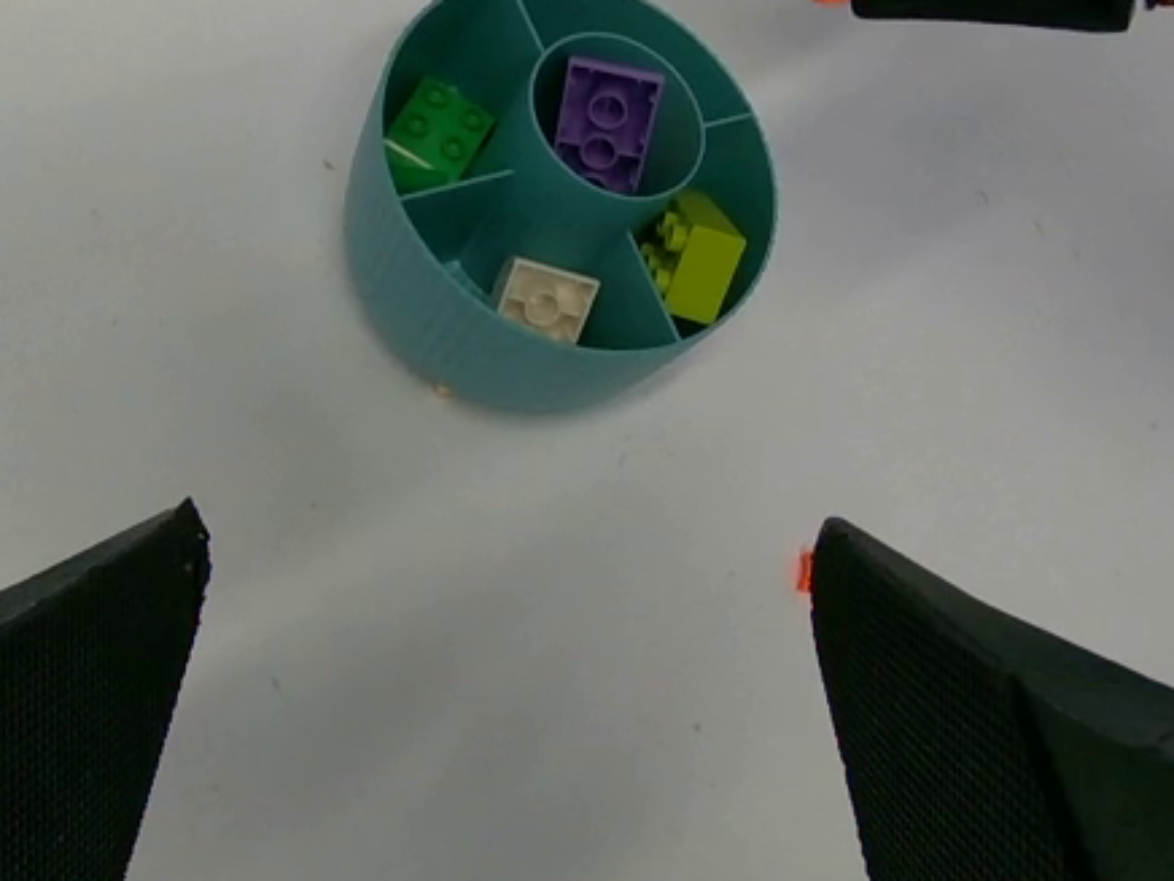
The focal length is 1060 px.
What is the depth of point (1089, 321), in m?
0.560
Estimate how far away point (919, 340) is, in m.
0.512
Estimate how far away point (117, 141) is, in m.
0.399
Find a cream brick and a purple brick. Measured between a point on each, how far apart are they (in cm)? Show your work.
Cream brick: at (547, 295), depth ≈ 36.4 cm
Purple brick: at (607, 114), depth ≈ 35.3 cm
Difference in the image plane ≈ 6.2 cm
Depth difference = 36.4 − 35.3 = 1.1 cm
Distance = √(difference in the image plane² + depth difference²) = √(6.2² + 1.1²) = 6.3 cm
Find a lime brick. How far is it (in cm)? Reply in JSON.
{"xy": [696, 257], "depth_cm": 34.6}
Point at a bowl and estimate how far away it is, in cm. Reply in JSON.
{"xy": [496, 370], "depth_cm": 36.4}
